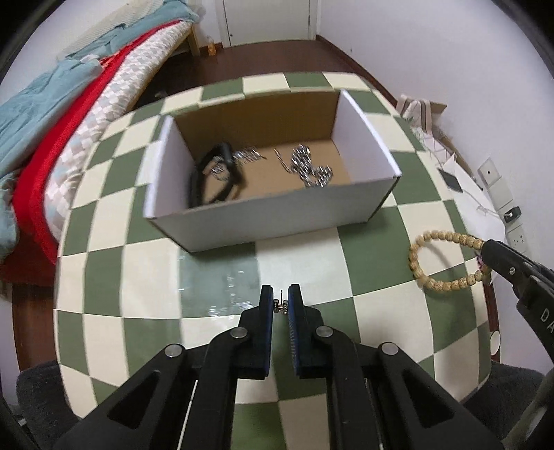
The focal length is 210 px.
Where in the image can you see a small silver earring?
(279, 305)

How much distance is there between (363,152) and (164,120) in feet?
0.988

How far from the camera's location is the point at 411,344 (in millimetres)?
145

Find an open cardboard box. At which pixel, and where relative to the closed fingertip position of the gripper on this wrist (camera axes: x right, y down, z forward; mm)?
(274, 211), offset (-3, -50, 14)

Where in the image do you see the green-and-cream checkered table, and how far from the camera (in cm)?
(215, 277), 17.6 cm

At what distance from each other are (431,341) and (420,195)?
0.159 m

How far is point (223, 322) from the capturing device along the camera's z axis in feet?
0.528

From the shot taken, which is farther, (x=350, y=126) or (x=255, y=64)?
(x=255, y=64)

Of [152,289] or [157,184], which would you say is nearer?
[157,184]

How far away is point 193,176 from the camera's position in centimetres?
19.7

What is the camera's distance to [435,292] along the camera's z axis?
162mm

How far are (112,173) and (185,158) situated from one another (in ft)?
0.505

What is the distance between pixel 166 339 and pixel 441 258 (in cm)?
28.2

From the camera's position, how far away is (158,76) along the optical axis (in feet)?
4.112

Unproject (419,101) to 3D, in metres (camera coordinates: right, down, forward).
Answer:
(0.468, -0.445, 0.486)

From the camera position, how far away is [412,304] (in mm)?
160

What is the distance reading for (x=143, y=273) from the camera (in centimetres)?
17.7

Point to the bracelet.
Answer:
(440, 260)

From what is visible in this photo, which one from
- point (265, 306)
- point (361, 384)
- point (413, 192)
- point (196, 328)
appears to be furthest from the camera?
point (413, 192)

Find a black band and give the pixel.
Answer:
[215,177]

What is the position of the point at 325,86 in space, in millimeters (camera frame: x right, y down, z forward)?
(79, -252, 290)

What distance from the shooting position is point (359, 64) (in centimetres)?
105.1
